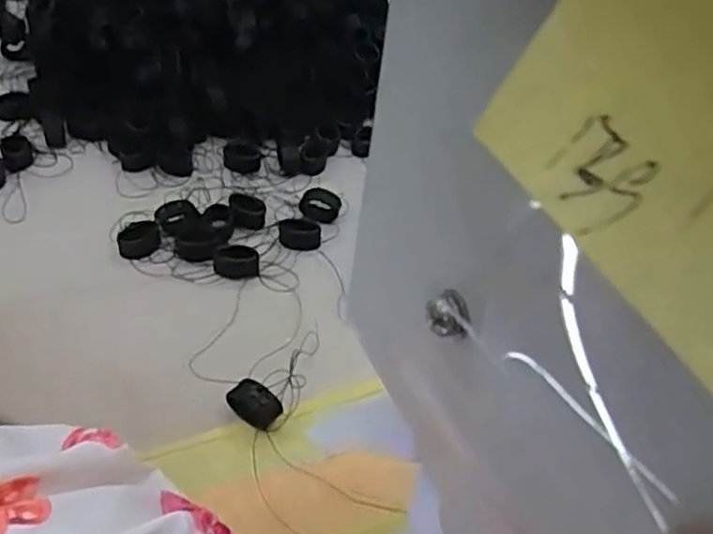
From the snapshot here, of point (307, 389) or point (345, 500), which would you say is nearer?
point (345, 500)

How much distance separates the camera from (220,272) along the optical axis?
32.6cm

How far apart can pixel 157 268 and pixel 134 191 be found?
60mm

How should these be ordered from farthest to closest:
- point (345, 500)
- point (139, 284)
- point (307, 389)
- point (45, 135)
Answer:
point (45, 135)
point (139, 284)
point (307, 389)
point (345, 500)

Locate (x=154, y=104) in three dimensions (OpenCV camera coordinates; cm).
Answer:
(-11.1, -8.9, 39.2)

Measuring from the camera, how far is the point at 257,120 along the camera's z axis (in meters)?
0.410

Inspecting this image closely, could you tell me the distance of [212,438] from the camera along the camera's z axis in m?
0.266

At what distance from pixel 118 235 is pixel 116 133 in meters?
0.086

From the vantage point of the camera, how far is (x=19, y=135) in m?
0.379

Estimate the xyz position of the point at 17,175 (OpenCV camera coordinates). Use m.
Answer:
(-0.170, -0.046, 0.358)

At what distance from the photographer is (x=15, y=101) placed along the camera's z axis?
1.296ft

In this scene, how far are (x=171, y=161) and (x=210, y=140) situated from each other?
0.027 metres

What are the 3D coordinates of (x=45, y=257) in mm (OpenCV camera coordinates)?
(-142, -4, 325)

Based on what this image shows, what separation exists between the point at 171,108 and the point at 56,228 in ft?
0.314

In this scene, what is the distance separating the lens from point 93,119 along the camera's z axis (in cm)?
39.2

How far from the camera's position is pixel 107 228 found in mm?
338

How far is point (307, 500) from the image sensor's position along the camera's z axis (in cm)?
25.4

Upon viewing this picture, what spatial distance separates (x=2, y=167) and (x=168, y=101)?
0.300 feet

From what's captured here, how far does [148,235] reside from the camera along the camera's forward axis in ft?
1.099

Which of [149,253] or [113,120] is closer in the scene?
[149,253]

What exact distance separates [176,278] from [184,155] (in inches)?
3.59

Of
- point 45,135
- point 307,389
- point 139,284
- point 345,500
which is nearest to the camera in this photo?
point 345,500
